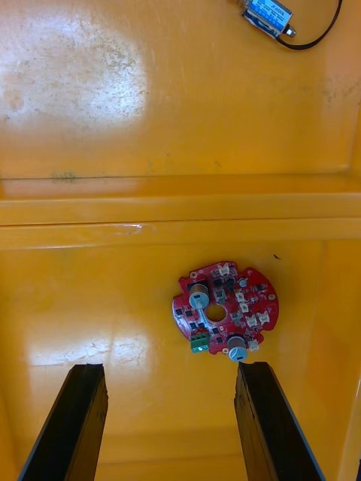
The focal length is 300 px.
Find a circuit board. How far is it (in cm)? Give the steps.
Position in the image: (247, 303)
Edges: (173, 314), (277, 301)
Size in the image = sqrt((277 - 173)^2 + (314 - 301)^2) = 105 px
Actual size: about 9.2 cm
Distance from the camera = focal length * actual size / size in the image = 300 * 9.2 / 105 = 26.3 cm
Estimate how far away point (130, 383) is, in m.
0.288
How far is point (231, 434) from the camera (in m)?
0.316
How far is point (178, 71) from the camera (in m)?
0.211
